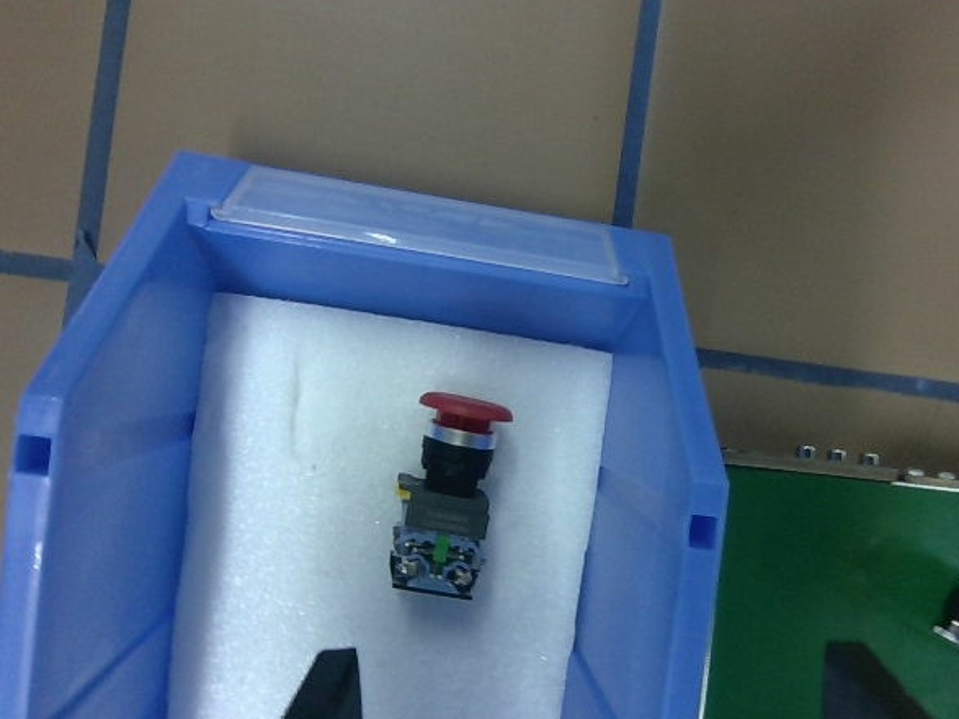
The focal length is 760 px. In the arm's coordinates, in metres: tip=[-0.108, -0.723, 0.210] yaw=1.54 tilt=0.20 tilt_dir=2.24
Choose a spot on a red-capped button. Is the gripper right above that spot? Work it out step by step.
Red-capped button: at (463, 414)
Where the gripper would land: (497, 532)
Gap right in the image ≈ -0.017 m
Gap up in the image ≈ 0.053 m
Image right, in the arm's axes = (cos(yaw), sin(yaw)) = (cos(1.54), sin(1.54)) = (0.031, 1.000)
Image up, in the arm's axes = (-sin(yaw), cos(yaw)) = (-1.000, 0.031)
Move = gap right * image right + gap up * image up = -0.017 * (0.031, 1.000) + 0.053 * (-1.000, 0.031) = (-0.054, -0.015) m
New position = tip + move = (-0.108, -0.723) + (-0.054, -0.015) = (-0.162, -0.738) m
Length of the move = sqrt((-0.054)^2 + (-0.015)^2) = 0.056 m
Lined up (within 0.02 m)? 0.056 >= 0.02, so no
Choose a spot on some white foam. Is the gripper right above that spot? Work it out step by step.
White foam: at (311, 419)
Where the gripper would land: (497, 532)
Gap right in the image ≈ -0.079 m
Gap up in the image ≈ 0.051 m
Image right, in the arm's axes = (cos(yaw), sin(yaw)) = (cos(1.54), sin(1.54)) = (0.031, 1.000)
Image up, in the arm's axes = (-sin(yaw), cos(yaw)) = (-1.000, 0.031)
Move = gap right * image right + gap up * image up = -0.079 * (0.031, 1.000) + 0.051 * (-1.000, 0.031) = (-0.053, -0.077) m
New position = tip + move = (-0.108, -0.723) + (-0.053, -0.077) = (-0.161, -0.800) m
Length of the move = sqrt((-0.053)^2 + (-0.077)^2) = 0.093 m
Lined up (within 0.02 m)? 0.093 >= 0.02, so no
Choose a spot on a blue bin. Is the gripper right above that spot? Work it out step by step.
Blue bin: at (100, 471)
Where the gripper would land: (497, 532)
Gap right in the image ≈ -0.133 m
Gap up in the image ≈ 0.037 m
Image right, in the arm's axes = (cos(yaw), sin(yaw)) = (cos(1.54), sin(1.54)) = (0.031, 1.000)
Image up, in the arm's axes = (-sin(yaw), cos(yaw)) = (-1.000, 0.031)
Move = gap right * image right + gap up * image up = -0.133 * (0.031, 1.000) + 0.037 * (-1.000, 0.031) = (-0.041, -0.132) m
New position = tip + move = (-0.108, -0.723) + (-0.041, -0.132) = (-0.149, -0.855) m
Length of the move = sqrt((-0.041)^2 + (-0.132)^2) = 0.138 m
Lined up (within 0.02 m)? 0.138 >= 0.02, so no
